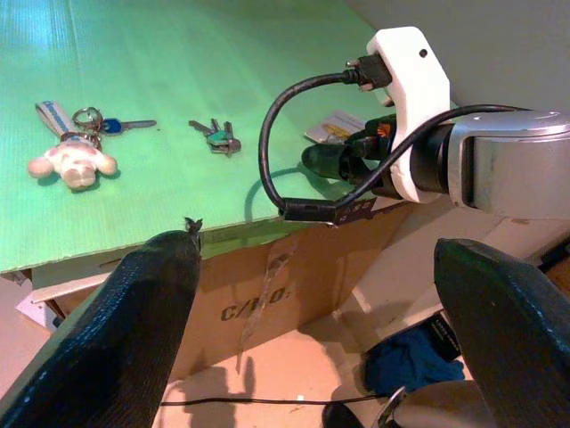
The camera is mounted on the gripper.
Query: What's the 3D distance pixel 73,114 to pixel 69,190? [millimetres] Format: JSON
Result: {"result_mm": 91}
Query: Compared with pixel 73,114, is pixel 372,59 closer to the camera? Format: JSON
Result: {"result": true}
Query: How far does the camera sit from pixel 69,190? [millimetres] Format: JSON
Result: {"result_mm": 255}
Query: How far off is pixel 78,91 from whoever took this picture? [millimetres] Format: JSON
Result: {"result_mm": 328}
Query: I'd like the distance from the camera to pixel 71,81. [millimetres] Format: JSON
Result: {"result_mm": 335}
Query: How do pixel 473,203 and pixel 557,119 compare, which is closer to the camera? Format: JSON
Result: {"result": "pixel 557,119"}
